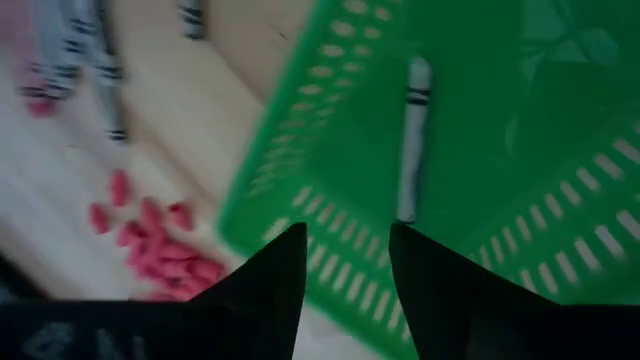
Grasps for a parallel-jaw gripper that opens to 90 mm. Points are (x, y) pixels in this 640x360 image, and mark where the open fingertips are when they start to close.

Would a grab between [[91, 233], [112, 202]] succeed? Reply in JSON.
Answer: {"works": true}

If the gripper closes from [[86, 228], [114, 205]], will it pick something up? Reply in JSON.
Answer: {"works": true}

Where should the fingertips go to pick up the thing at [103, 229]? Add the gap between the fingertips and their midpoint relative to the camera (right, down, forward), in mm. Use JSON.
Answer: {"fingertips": [[89, 231], [115, 207]], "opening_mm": 53, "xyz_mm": [-174, 29, 253]}

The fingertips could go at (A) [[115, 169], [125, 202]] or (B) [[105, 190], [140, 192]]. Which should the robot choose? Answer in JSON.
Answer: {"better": "B", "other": "slips"}

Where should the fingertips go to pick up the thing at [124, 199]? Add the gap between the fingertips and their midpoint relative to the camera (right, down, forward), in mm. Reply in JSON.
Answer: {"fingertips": [[106, 186], [138, 193]], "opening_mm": 31, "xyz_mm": [-142, 5, 228]}

